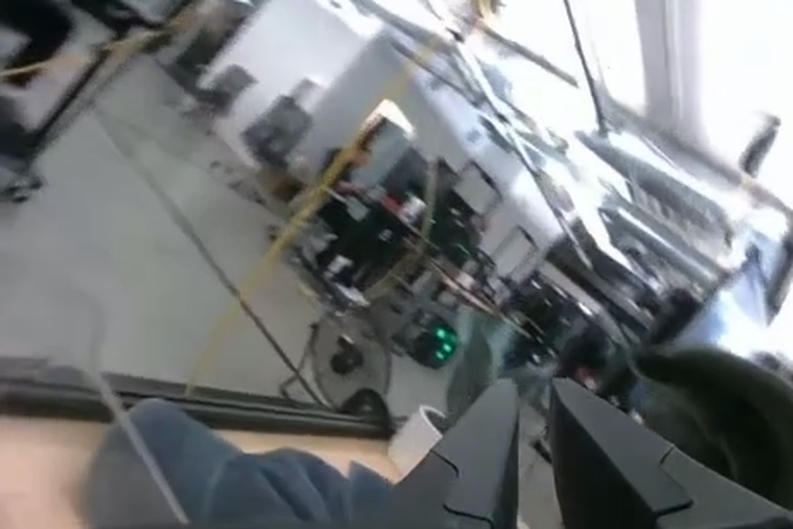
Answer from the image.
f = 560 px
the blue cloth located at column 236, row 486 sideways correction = left by 0.174 m
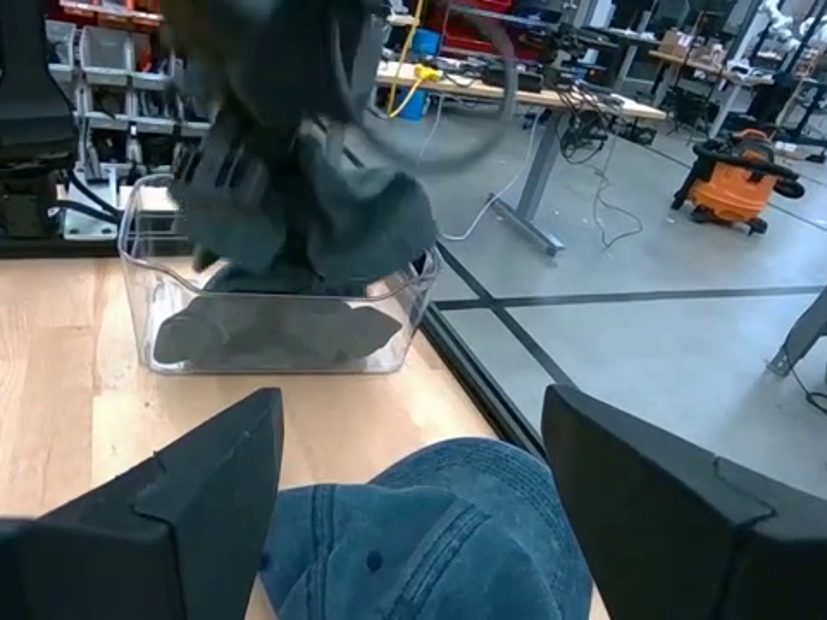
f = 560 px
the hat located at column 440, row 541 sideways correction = right by 0.033 m
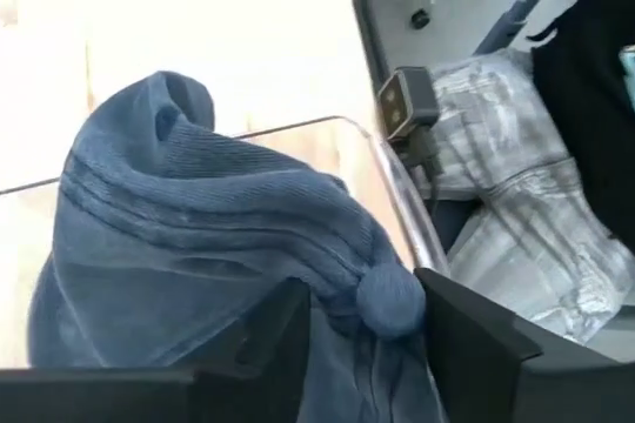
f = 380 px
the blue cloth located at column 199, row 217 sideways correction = left by 0.047 m
